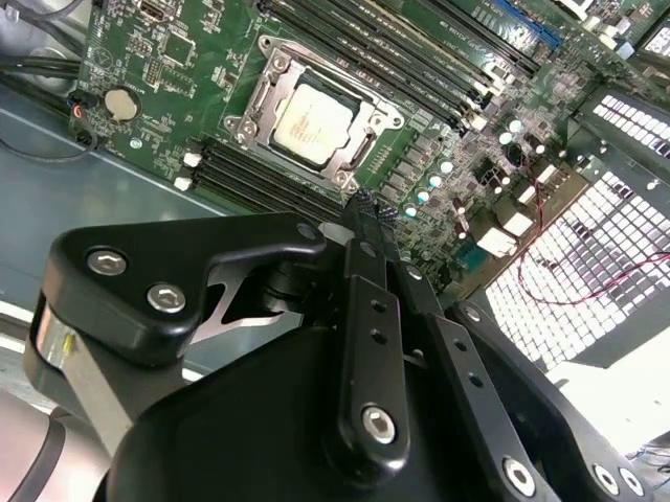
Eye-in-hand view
- Which object lies further away from the lens, pixel <225, 405> or pixel <429, 199>? Tell me briefly.
- Pixel <429, 199> is further away.
- How far does the camera sit from pixel <123, 425>, in cm? Tell me briefly.
- Around 6.2 cm.
- I need to know: is pixel <588, 372> over 40 cm from the camera?
- No.
- What's nearer the camera in this picture, pixel <446, 172> or pixel <201, 276>? Tell me briefly.
- Pixel <201, 276> is nearer the lens.
- Depth of pixel <621, 41> from the viewer, in cm? Tell me briefly.
- Roughly 18.7 cm.
- dist pixel <123, 425> to pixel <201, 276>, in cm? Tell me briefly.
- Straight line: 2.9 cm.
- How far is pixel <621, 41> from pixel <446, 172>, in cm? Tell me briefly.
- Roughly 11.7 cm.
